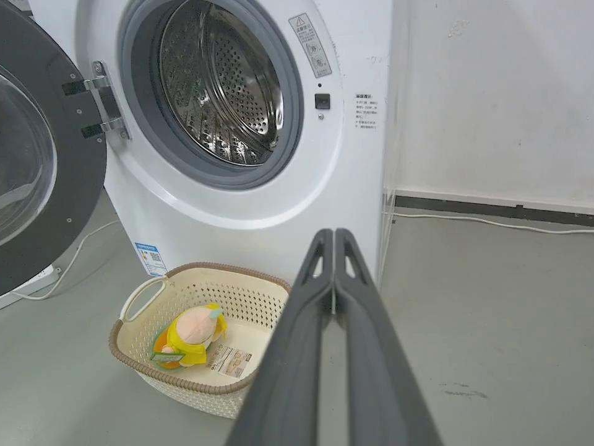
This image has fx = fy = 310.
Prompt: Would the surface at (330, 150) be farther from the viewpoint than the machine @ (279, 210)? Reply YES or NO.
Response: NO

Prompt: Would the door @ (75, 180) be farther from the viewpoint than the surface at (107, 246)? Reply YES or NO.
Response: NO

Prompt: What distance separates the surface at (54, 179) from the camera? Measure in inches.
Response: 19

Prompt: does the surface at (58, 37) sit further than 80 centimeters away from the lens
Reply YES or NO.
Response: NO

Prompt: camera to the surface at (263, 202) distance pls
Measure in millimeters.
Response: 592

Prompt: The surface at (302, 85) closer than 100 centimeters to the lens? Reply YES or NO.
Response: YES

